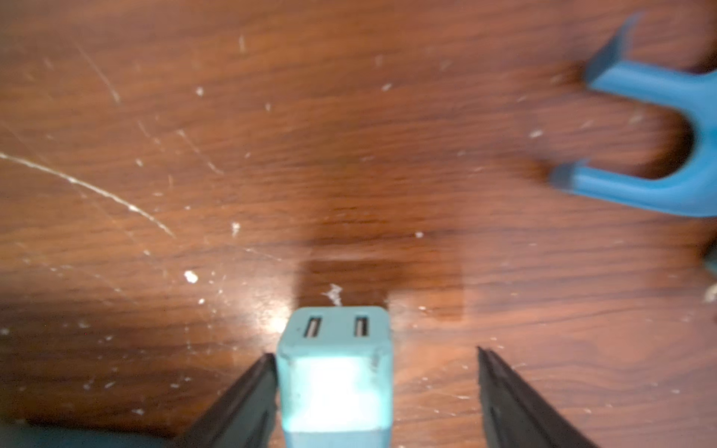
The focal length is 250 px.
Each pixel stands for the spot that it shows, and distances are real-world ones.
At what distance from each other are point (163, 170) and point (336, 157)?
0.064 meters

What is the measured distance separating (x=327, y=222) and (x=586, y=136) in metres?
0.098

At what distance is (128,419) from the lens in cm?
12.3

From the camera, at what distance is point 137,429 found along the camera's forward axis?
0.125 metres

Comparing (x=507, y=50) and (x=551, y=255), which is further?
(x=551, y=255)

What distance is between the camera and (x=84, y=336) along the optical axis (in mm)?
110

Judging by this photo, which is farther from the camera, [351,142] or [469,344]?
[469,344]

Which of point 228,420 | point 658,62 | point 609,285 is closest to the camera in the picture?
point 228,420

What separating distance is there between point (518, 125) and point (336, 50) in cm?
6.6

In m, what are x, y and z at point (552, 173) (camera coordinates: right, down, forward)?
(0.070, -0.018, 0.093)

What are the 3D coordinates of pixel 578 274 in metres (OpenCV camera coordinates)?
(0.091, 0.019, 0.106)

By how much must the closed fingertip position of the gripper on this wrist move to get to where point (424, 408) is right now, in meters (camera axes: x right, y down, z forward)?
(0.025, 0.036, 0.032)

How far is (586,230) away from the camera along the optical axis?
0.100m

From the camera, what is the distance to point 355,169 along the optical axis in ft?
0.299

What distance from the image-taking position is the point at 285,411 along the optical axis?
0.262 feet

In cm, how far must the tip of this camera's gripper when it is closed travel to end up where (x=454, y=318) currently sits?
4.1

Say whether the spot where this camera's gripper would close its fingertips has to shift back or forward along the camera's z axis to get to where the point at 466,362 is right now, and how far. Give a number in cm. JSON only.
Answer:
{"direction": "forward", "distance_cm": 2.4}

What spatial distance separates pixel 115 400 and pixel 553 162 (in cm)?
21.6

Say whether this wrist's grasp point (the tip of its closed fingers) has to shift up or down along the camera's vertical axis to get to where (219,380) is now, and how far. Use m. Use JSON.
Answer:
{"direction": "down", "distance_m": 0.018}

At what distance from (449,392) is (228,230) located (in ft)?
0.406

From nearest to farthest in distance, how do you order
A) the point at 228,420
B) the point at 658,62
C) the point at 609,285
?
the point at 228,420 < the point at 658,62 < the point at 609,285

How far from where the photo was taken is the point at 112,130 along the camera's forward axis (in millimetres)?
87

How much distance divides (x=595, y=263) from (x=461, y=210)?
0.063 m

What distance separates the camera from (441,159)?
0.091 metres

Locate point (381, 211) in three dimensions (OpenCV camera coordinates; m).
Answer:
(0.007, -0.005, 0.096)

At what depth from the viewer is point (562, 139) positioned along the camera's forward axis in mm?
90

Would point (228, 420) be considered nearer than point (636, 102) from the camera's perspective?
Yes
